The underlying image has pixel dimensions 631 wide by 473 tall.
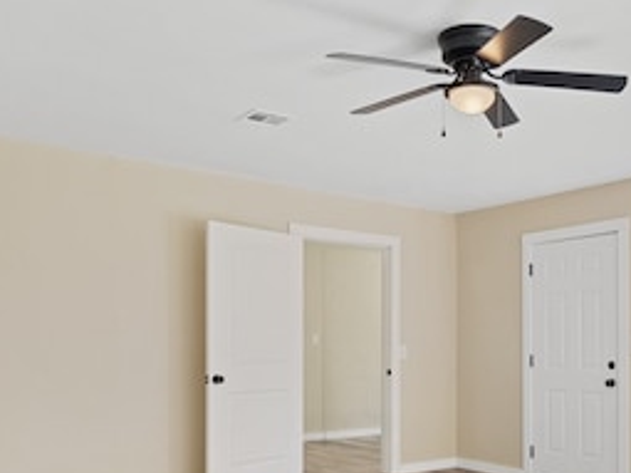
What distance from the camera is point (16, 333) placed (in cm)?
510

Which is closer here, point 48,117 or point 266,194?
point 48,117

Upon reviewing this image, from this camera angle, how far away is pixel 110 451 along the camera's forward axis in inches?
208

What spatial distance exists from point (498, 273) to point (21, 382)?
3.87 m

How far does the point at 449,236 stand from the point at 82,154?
329cm

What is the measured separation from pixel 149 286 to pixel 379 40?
299cm

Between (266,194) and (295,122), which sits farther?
(266,194)

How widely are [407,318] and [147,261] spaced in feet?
7.80

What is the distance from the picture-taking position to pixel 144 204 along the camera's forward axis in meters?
5.63

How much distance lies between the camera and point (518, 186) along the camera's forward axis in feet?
19.1

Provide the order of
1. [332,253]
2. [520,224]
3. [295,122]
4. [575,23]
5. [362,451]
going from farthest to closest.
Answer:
[332,253]
[362,451]
[520,224]
[295,122]
[575,23]

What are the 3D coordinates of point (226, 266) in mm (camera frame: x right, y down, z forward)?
(-615, 239, 5636)

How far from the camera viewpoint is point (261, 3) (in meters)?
3.00

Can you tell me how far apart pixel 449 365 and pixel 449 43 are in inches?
175

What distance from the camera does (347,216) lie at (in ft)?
21.3

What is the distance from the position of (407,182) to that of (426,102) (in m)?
1.90

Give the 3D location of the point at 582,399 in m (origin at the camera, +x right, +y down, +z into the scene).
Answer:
(2.17, 1.33, 5.58)

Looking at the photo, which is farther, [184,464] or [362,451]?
[362,451]

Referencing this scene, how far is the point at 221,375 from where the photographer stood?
550 cm

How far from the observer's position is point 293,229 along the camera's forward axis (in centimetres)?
618

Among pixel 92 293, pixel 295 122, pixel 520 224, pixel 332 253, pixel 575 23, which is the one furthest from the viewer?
pixel 332 253

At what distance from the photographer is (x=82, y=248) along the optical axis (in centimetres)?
538

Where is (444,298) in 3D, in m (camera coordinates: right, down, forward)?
(1.26, 0.60, 6.98)
